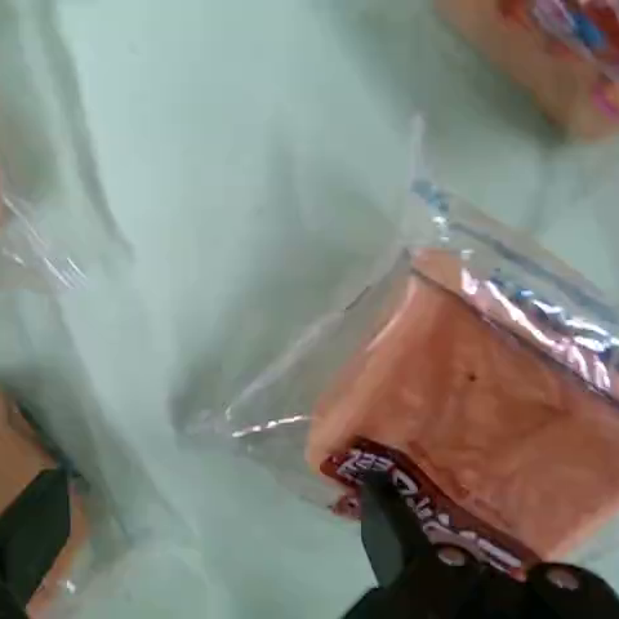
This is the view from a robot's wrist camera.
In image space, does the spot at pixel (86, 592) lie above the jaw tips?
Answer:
No
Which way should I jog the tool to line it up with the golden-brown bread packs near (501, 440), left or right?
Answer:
Right
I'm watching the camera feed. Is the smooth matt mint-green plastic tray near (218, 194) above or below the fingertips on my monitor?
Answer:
Above
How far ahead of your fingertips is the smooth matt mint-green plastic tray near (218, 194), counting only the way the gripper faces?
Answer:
28 millimetres
